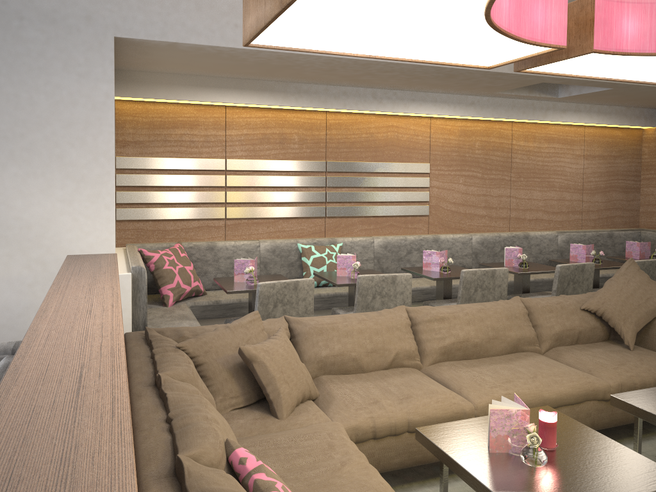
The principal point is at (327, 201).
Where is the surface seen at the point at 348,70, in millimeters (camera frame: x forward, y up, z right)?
(4188, 966, 154)

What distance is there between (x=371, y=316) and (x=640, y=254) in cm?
352

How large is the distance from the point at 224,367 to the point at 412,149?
3.44 metres

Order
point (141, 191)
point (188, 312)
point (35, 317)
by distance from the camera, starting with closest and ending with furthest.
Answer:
point (35, 317), point (188, 312), point (141, 191)

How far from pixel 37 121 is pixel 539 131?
4.76 meters

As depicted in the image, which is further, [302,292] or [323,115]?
[323,115]

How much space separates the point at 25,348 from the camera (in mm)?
1260

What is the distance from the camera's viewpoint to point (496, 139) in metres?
5.74

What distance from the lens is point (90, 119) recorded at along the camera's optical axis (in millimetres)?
3197

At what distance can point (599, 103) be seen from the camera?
584 centimetres

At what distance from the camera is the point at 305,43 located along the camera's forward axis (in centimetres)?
217

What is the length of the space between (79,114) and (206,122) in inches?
62.1

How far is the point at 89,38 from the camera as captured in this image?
3.18 m

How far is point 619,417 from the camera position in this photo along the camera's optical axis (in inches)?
114

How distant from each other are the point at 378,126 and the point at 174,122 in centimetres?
184

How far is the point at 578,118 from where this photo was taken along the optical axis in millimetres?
5873

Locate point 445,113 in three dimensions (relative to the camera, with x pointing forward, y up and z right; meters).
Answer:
(5.30, 0.83, 1.10)

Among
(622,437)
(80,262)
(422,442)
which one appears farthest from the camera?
(622,437)

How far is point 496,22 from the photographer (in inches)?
73.4

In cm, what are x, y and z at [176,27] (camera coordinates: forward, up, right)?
(334, 102, -89)

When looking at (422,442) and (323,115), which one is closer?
(422,442)

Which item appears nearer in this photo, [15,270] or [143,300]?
[15,270]

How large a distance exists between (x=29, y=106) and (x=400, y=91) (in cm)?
309
